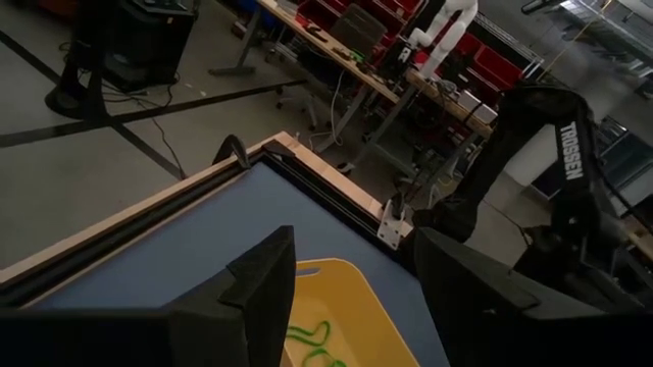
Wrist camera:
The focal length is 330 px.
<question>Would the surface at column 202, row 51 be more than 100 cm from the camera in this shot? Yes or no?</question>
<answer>yes</answer>
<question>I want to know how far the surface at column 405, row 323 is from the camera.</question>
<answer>54.6 cm</answer>
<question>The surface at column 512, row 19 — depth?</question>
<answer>417.0 cm</answer>
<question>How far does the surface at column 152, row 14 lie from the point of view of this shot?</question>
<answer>183.0 cm</answer>
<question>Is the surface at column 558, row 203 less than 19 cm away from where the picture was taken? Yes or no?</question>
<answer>no</answer>
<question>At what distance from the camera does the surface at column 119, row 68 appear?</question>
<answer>198.8 cm</answer>
